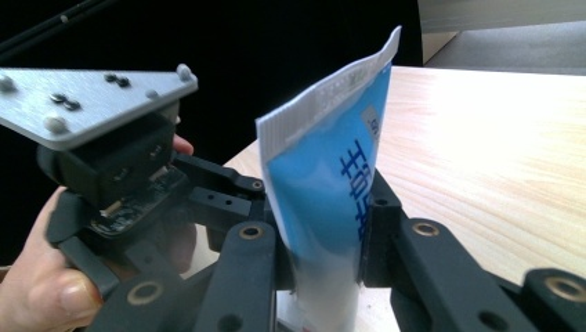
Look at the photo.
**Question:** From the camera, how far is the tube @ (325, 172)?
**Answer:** around 6.8 centimetres

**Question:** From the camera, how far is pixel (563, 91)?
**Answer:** around 34.5 centimetres

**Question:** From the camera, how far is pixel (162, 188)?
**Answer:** around 14.9 centimetres

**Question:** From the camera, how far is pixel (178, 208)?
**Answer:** around 15.5 centimetres

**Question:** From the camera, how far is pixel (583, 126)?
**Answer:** around 30.0 centimetres

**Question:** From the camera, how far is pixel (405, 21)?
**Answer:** around 124.5 centimetres

